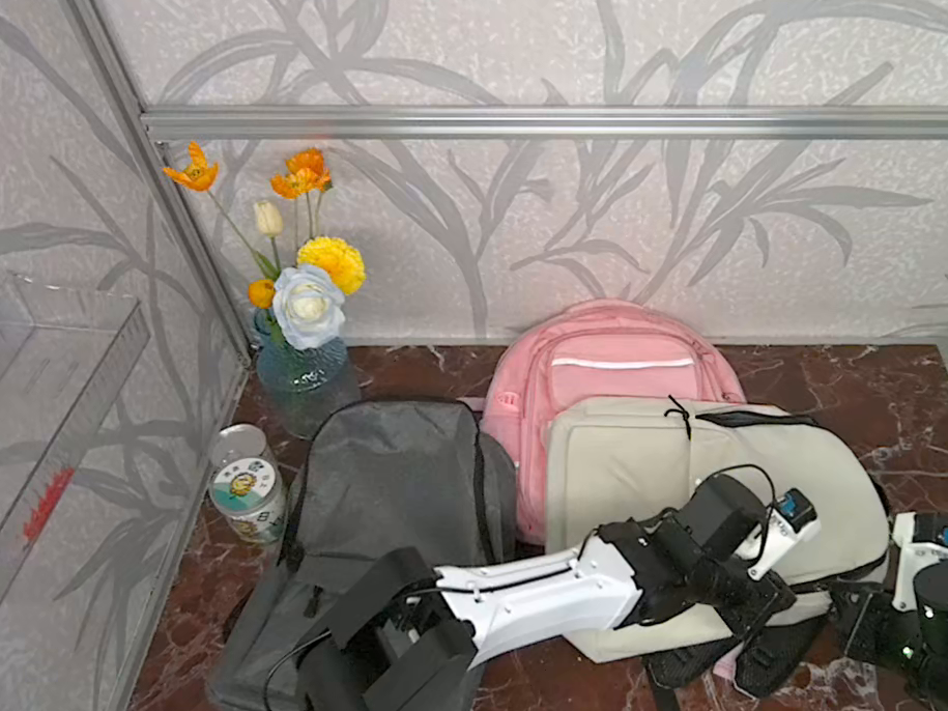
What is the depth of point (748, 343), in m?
1.238
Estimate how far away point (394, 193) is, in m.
1.068
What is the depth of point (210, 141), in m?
0.994
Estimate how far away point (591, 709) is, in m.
0.870
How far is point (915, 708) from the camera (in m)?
0.866
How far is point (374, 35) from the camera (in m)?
0.902
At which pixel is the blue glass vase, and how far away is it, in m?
(285, 367), 1.035 m
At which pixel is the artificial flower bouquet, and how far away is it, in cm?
(305, 286), 82.0 cm
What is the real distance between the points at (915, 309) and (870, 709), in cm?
65.9
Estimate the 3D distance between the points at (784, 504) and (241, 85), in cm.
81.1
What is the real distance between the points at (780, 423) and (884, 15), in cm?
50.6
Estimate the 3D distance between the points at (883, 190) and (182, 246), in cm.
99.2
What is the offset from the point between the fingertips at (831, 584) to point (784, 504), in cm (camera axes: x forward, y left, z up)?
-3.3, 5.6, 8.4
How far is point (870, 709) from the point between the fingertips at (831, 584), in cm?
20.6
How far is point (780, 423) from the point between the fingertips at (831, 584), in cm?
31.1
